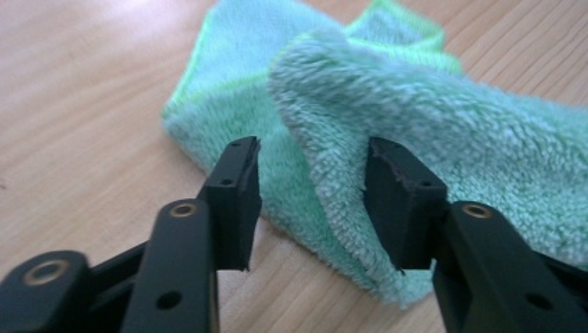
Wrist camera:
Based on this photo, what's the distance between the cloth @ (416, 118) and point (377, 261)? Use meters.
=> 0.051 meters.
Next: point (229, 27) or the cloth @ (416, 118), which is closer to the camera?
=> The cloth @ (416, 118).
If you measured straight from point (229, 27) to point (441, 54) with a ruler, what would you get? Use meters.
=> 0.124 meters.
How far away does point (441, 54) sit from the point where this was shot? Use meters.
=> 0.173 meters.
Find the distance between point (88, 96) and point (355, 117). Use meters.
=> 0.146 meters.
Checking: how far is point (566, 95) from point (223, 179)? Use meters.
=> 0.199 meters.
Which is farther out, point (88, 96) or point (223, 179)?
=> Point (88, 96).
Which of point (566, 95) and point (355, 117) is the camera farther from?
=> Point (566, 95).
